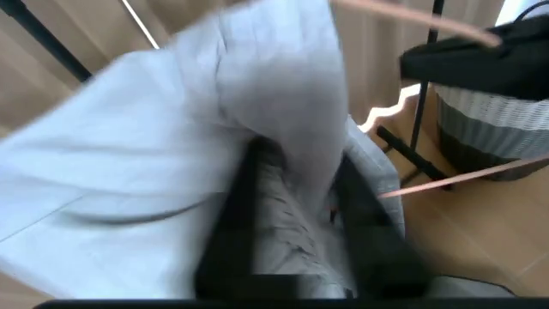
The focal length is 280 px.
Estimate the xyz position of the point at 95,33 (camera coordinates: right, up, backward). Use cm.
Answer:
(-34.7, 23.6, -54.3)

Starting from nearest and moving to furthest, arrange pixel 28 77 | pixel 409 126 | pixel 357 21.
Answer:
pixel 28 77, pixel 357 21, pixel 409 126

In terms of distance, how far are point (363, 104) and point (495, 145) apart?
446 mm

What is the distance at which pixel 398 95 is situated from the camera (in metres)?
1.155

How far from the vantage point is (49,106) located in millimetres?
584

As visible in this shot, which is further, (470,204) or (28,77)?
(470,204)

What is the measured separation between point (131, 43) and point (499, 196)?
4.104ft

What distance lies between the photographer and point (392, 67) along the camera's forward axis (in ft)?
3.373

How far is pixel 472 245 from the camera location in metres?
0.934

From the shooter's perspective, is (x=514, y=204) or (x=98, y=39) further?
(x=514, y=204)

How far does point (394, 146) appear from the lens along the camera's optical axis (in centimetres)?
116.1

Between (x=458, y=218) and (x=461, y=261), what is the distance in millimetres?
156

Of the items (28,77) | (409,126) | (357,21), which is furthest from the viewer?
(409,126)

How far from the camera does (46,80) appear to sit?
55.3cm

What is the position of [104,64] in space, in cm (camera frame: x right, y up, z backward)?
(-35.6, 18.9, -58.6)

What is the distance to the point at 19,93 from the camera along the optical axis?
1.796ft

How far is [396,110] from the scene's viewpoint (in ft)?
4.019

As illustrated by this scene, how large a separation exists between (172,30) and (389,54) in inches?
29.13

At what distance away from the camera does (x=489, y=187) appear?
101.5cm

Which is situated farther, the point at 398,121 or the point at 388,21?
the point at 398,121

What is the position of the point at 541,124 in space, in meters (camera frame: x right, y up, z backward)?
(0.652, 0.072, -0.668)

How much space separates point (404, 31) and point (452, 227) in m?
0.709

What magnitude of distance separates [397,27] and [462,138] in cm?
41.9
